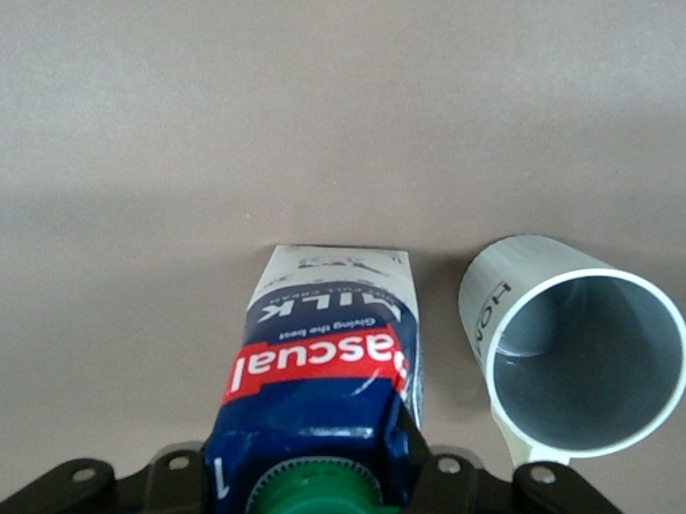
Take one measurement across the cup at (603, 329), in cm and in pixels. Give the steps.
Physical span ≈ 7.7 cm
Opposite edges: (481, 371), (676, 305)
Span in the image = sqrt((676 - 481)^2 + (371 - 305)^2) = 206 px
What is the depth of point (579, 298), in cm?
28.4
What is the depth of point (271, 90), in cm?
28.6
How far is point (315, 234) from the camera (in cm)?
30.0
